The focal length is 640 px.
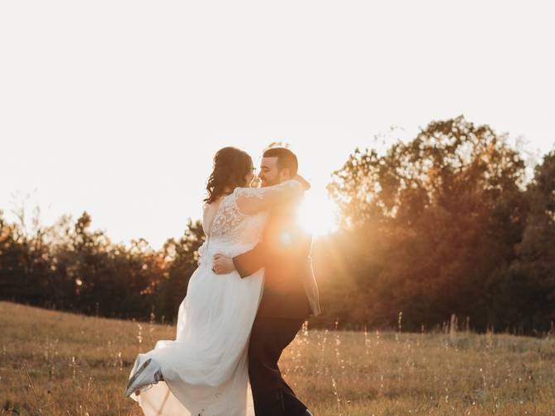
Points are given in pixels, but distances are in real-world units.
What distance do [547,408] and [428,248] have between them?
29680 millimetres

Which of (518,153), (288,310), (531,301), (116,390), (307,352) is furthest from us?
(518,153)

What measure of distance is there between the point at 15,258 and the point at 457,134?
32.9 metres

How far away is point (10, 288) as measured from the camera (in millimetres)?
46682

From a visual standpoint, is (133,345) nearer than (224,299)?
No

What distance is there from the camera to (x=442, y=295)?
34.8 metres

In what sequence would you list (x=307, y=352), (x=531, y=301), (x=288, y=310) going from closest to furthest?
(x=288, y=310) < (x=307, y=352) < (x=531, y=301)

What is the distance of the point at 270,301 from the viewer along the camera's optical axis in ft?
17.3

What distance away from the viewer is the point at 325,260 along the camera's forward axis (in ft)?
131

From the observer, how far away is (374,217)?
3983 centimetres

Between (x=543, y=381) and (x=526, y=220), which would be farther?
(x=526, y=220)

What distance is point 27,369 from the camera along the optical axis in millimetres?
11031

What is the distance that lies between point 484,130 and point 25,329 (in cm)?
3036

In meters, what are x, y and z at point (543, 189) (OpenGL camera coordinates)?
(13.23, 0.91, -32.04)

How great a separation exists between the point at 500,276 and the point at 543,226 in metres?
3.57

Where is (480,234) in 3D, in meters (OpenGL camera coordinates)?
(11.16, -1.49, -35.32)

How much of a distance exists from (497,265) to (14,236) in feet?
118

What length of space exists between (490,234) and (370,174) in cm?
916

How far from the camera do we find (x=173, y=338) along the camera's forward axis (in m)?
15.7

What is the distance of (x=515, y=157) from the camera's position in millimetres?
39077

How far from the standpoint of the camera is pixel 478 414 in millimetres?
6856

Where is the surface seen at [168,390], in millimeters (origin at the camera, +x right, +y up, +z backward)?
(-915, -1542, -5281)

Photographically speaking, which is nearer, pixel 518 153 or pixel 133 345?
pixel 133 345
